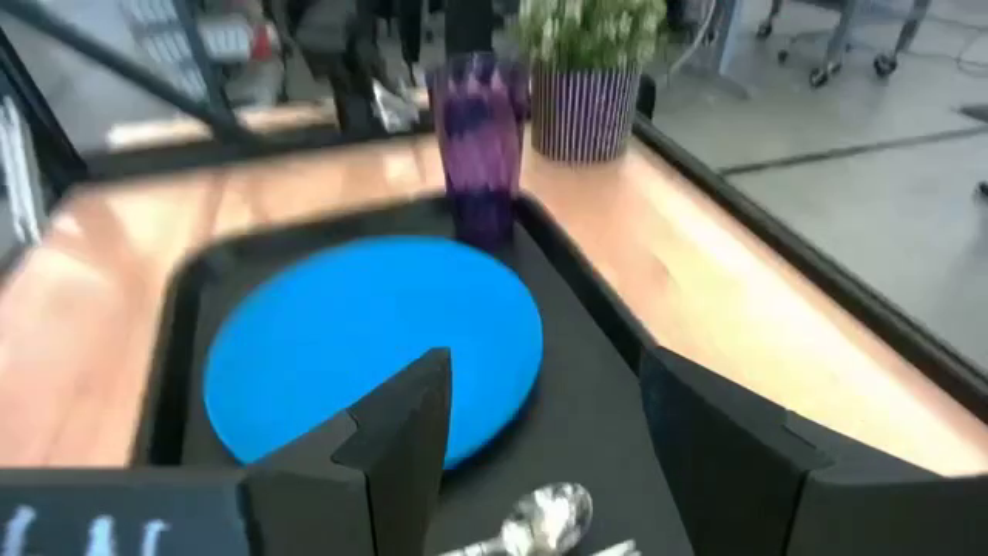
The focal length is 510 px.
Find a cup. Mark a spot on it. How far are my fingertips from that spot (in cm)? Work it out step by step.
Where the fingertips would meet: pixel (544, 373), depth ≈ 10.9 cm
Cup: pixel (479, 85), depth ≈ 41.7 cm
Forward = object depth − fingertip depth = 41.7 − 10.9 = 30.8 cm
Right of the fingertips ≈ -2.4 cm
Down from the fingertips ≈ -18.5 cm
Straight-line distance = √(forward² + right² + down²) = √(30.8² + (-2.4)² + (-18.5)²) = 36.0 cm
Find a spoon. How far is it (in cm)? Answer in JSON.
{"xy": [547, 522], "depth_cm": 27.0}
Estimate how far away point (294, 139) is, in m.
0.647
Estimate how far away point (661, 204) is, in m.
0.539
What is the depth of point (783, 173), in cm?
213.9
